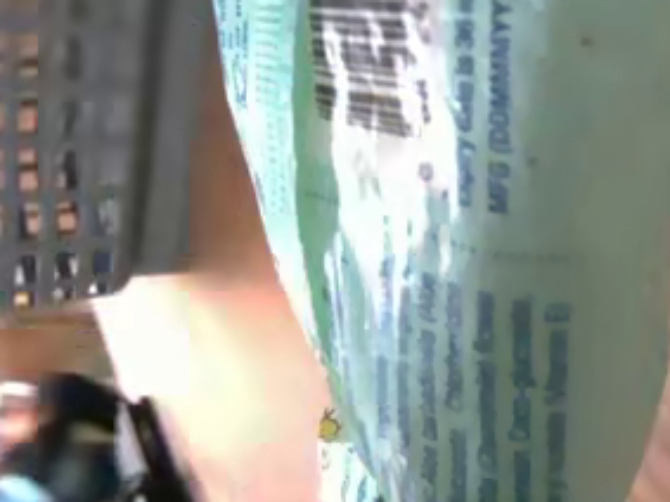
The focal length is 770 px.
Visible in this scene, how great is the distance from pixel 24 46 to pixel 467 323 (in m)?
0.465

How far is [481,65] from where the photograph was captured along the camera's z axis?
0.197ft

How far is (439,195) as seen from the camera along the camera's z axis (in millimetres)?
64

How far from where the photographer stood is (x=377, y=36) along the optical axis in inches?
2.75

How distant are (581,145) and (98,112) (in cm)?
48.7

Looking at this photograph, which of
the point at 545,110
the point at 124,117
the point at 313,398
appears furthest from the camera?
the point at 124,117

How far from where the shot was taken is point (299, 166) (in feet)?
0.275

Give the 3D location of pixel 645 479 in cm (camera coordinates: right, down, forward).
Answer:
(7.9, 5.9, 18.8)

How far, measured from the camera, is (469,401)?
6.4 cm

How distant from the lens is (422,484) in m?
0.067

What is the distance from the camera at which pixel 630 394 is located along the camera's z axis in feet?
0.203

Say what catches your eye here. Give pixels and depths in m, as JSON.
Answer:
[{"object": "packet", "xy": [493, 155], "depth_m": 0.060}, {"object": "barcode", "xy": [365, 1], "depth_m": 0.071}]

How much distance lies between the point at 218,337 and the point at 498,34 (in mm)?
470

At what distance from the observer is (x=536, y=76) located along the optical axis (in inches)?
2.30

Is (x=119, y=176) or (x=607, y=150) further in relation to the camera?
(x=119, y=176)

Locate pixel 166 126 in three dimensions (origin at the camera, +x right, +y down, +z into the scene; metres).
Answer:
(-0.108, -0.083, 0.539)

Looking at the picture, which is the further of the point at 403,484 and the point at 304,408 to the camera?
the point at 304,408

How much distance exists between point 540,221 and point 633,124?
0.44 inches
